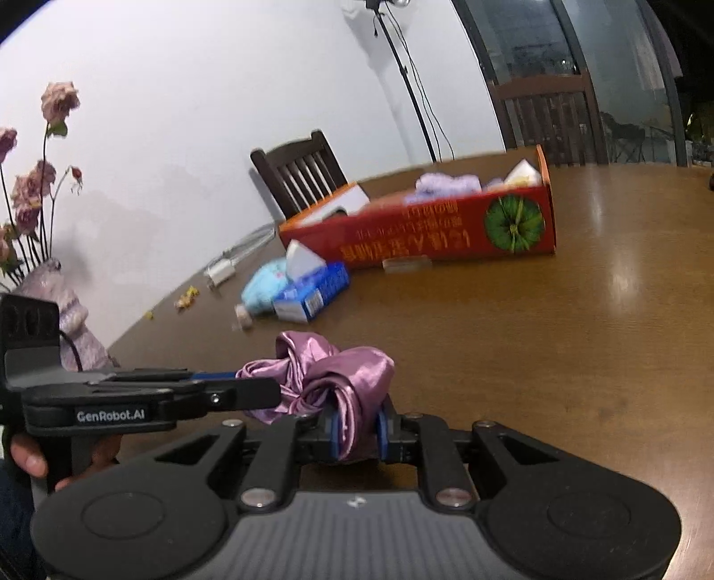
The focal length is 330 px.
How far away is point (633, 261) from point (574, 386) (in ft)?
0.531

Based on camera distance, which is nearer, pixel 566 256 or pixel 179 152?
pixel 566 256

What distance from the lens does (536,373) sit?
17.6 cm

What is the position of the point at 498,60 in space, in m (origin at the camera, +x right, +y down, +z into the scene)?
(0.916, -1.714, 1.517)

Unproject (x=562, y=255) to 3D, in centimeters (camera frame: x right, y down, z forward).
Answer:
(19.2, -6.3, 26.4)

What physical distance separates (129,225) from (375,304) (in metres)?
0.684

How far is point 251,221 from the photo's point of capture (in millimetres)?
956

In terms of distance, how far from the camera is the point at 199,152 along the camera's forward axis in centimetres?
77.5

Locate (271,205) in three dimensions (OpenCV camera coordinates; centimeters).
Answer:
(-28.5, -38.4, 101.8)

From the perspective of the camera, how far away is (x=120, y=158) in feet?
1.910

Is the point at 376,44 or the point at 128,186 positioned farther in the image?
the point at 376,44

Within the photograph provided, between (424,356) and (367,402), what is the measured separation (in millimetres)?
117

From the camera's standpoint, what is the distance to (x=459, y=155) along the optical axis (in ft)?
5.592

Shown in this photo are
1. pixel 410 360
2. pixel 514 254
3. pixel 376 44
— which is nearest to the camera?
pixel 410 360

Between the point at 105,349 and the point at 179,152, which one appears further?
the point at 179,152

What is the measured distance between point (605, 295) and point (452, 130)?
71.88 inches

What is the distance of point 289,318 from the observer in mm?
344

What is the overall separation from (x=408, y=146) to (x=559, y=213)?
1.756 metres

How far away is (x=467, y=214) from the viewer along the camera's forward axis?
0.288m

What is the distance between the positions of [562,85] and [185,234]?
127.9cm

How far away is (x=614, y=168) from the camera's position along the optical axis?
0.417m

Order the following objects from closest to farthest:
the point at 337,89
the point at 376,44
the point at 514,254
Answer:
the point at 514,254, the point at 337,89, the point at 376,44

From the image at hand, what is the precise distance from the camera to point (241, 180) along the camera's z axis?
35.84 inches
